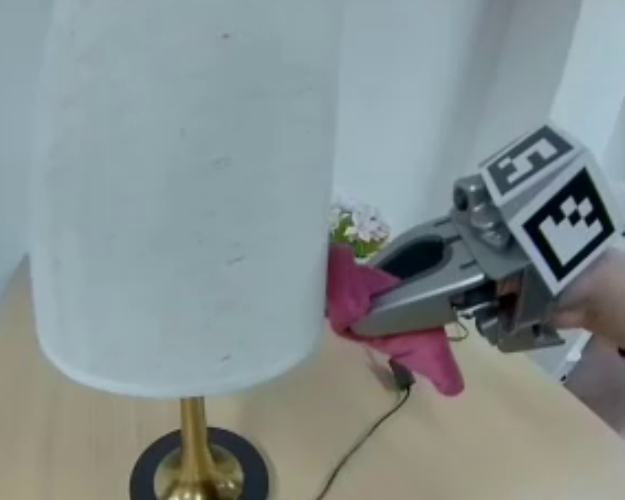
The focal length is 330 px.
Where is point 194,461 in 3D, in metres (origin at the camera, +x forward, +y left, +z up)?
(0.230, 0.103, -0.171)

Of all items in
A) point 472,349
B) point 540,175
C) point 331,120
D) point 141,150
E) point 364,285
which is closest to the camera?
point 141,150

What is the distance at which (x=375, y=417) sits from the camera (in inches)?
15.78

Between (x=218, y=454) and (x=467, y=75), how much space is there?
50.75 inches

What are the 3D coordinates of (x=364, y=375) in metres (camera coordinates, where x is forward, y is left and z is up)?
(0.487, -0.082, -0.193)

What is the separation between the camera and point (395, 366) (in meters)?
0.486

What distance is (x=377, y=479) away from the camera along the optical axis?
0.305 meters

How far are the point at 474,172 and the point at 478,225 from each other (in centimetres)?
110.9

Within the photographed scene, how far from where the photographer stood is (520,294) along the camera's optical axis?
0.199 meters

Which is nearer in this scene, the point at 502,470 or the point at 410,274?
the point at 410,274

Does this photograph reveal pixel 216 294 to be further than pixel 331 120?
No

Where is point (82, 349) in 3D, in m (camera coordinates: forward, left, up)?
(0.114, 0.093, -0.034)

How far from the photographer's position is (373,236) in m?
0.725

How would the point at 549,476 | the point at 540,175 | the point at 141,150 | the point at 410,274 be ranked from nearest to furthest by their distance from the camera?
the point at 141,150
the point at 540,175
the point at 410,274
the point at 549,476

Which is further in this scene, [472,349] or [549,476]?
[472,349]

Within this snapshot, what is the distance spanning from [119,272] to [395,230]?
3.770ft

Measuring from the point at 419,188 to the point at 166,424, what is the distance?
1.085 metres

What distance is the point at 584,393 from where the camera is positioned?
6.799ft

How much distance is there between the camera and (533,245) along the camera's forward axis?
175 mm

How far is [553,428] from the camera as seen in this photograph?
431 millimetres

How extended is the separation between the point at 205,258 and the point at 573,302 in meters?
0.243

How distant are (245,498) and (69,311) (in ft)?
0.795

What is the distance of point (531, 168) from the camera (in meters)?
0.187
